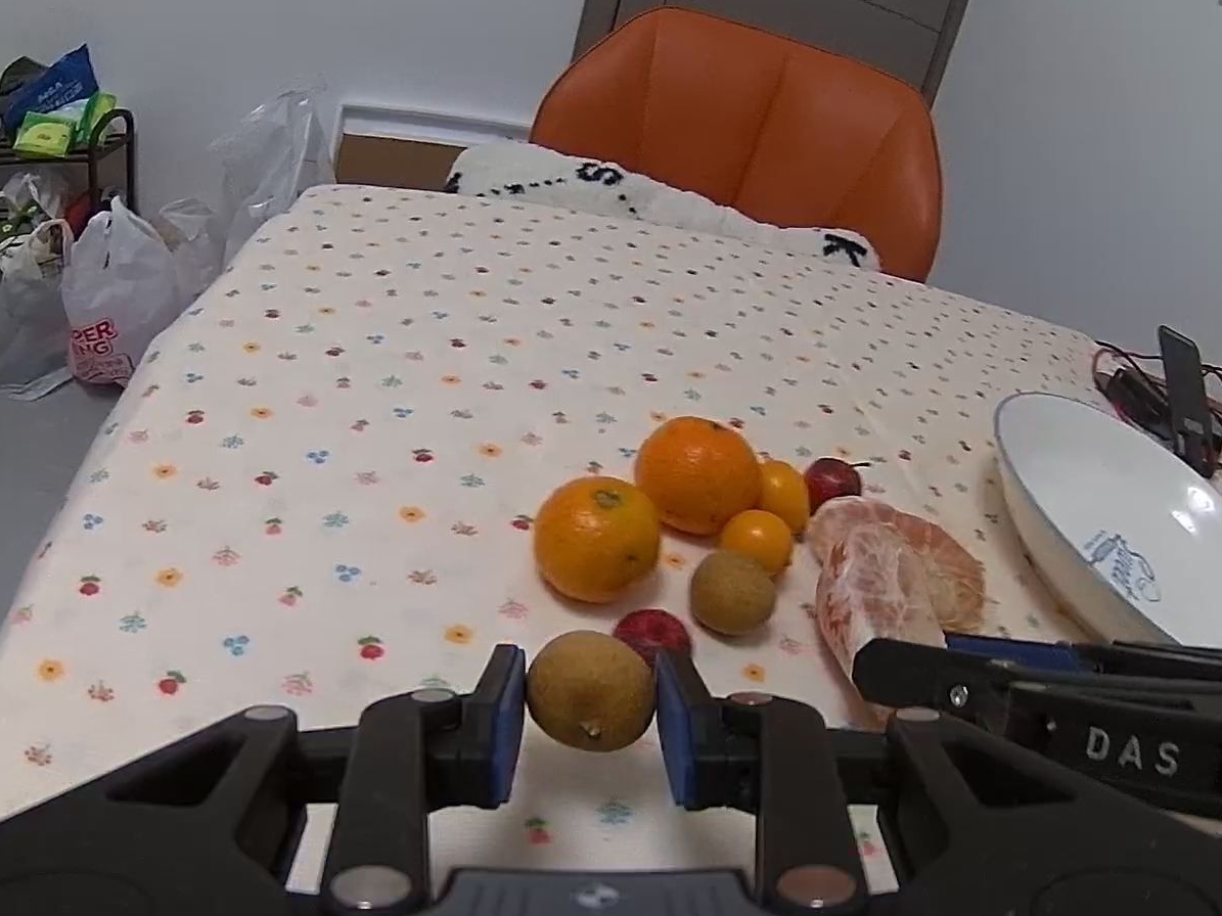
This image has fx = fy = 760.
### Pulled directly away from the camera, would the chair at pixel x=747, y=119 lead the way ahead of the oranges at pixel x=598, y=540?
Yes

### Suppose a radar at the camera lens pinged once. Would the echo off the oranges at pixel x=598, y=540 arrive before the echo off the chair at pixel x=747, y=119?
Yes

